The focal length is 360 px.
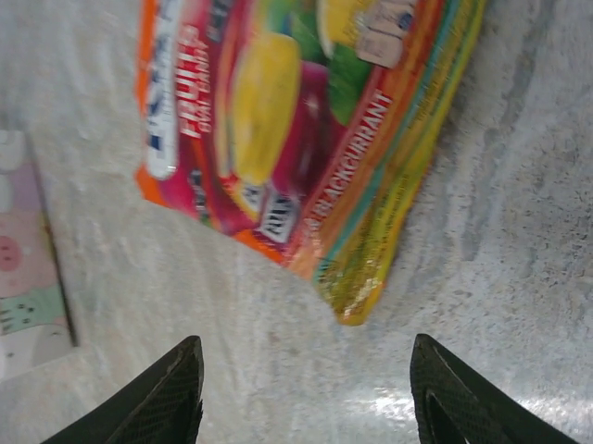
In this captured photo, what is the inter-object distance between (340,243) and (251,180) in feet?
0.13

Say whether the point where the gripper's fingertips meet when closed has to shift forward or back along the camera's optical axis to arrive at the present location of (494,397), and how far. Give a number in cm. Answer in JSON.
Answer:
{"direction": "back", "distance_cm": 3.3}

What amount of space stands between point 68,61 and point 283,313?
24.7 cm

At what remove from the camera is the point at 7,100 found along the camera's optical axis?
0.34m

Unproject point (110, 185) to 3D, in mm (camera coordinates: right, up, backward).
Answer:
(-133, 26, -254)

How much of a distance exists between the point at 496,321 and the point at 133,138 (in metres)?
0.22

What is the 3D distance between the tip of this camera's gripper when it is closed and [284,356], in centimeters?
9.1

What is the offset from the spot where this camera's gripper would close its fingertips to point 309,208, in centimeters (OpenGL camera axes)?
(0.1, 3.9, -2.8)

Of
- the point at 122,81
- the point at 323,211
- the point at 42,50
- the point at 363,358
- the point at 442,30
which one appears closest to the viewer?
the point at 442,30

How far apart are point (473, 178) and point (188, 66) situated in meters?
0.12

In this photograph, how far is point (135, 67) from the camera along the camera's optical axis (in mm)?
217

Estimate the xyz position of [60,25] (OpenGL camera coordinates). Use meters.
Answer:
(-0.176, 0.145, -0.263)

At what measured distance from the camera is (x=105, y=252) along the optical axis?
274 mm

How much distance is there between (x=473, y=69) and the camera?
113mm

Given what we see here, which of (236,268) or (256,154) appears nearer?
(256,154)

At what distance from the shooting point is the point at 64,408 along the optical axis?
14.95 inches

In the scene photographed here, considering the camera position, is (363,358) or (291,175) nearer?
(291,175)

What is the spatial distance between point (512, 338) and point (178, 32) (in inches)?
6.67

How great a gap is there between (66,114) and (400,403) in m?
0.30

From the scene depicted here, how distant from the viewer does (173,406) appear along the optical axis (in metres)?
0.08

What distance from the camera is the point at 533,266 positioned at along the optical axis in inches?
4.41

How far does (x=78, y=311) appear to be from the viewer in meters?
0.32

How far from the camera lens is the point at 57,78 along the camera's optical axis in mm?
278

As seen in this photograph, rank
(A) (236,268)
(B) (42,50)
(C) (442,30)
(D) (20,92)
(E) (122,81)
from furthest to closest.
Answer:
(D) (20,92) > (B) (42,50) > (E) (122,81) > (A) (236,268) > (C) (442,30)

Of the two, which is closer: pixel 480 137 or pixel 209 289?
pixel 480 137

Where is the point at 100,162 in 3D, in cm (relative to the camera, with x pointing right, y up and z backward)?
(-14.3, 4.3, -25.8)

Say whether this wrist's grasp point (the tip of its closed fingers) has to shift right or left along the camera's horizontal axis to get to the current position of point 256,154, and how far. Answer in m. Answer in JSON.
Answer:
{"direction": "left", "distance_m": 0.018}
